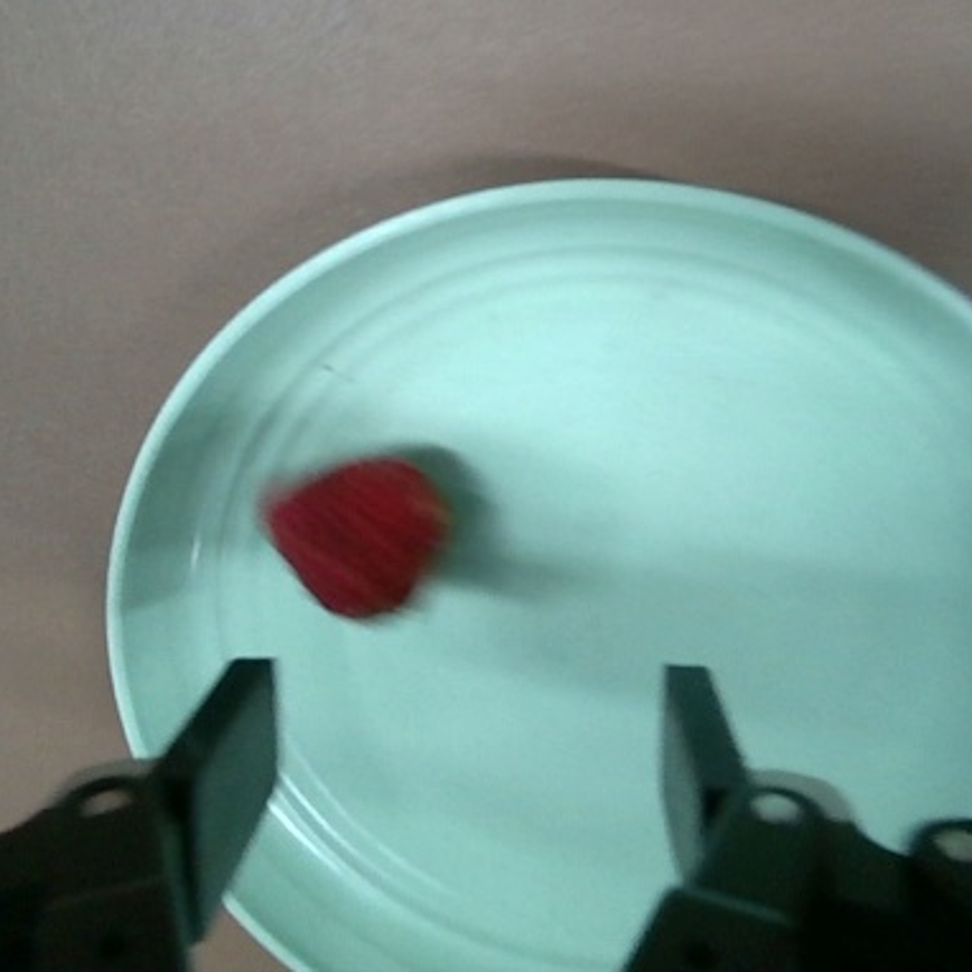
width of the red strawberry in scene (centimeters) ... 3.0
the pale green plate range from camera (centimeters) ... 19.0
